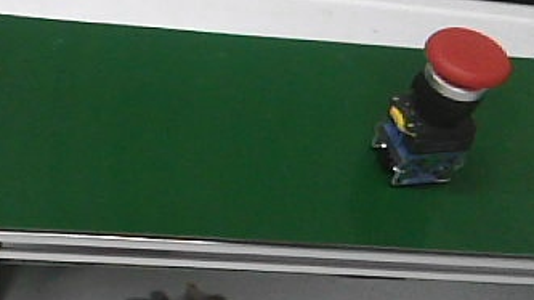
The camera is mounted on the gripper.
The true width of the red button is 3.6 cm.
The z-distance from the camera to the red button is 35.0 cm.
